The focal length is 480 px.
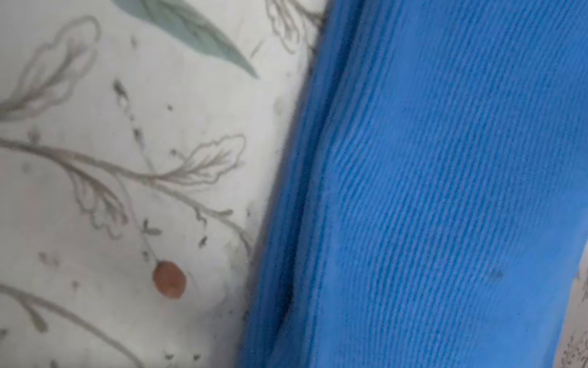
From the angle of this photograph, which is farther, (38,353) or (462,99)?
(462,99)

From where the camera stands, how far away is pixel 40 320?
69 millimetres

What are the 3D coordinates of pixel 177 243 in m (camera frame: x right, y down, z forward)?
(-0.021, 0.010, 0.083)

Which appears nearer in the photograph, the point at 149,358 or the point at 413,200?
the point at 149,358

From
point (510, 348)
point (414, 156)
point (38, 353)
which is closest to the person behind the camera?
point (38, 353)

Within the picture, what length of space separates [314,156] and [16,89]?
2.11 inches

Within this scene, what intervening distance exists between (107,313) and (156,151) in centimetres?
2.6

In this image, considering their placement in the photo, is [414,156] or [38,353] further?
[414,156]

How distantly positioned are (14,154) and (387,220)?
0.235ft

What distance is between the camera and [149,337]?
8.2cm

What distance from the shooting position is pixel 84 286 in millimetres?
73

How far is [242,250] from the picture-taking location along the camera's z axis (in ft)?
0.31

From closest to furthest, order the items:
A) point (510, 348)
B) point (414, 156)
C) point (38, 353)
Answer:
point (38, 353) → point (414, 156) → point (510, 348)

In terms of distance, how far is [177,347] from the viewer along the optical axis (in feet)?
0.28

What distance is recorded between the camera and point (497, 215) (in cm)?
12.3

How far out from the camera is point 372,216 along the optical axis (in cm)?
10.3

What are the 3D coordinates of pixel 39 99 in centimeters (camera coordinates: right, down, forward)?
(-3.5, -1.1, 6.6)

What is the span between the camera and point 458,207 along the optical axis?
0.12 metres

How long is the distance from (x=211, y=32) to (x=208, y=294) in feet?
0.14

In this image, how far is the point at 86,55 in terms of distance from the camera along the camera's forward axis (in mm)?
70

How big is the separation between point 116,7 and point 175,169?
0.079ft

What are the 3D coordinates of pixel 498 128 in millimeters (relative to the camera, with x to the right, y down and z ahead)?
(45, -10, 119)

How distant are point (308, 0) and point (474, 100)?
43 mm
